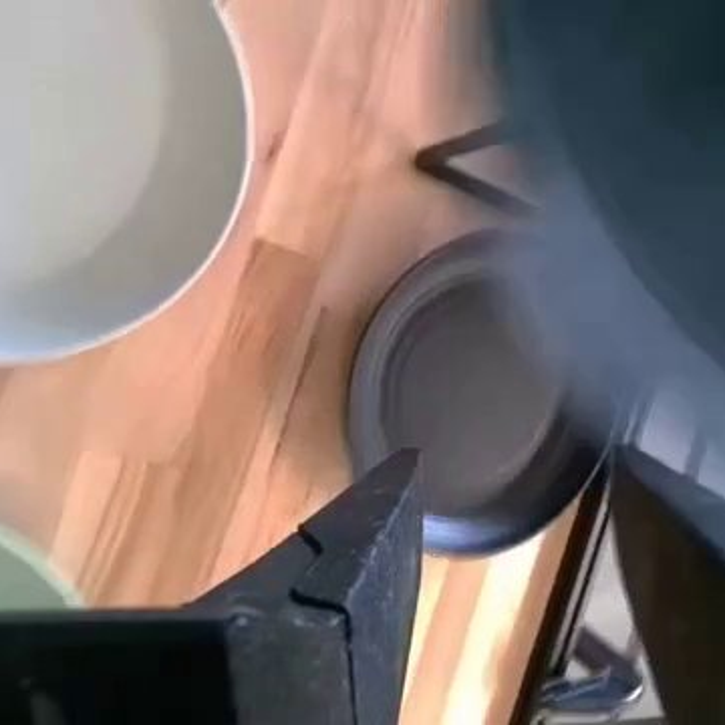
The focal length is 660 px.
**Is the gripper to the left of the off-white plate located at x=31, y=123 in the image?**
No.

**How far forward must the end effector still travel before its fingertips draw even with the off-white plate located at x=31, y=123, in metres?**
0.186

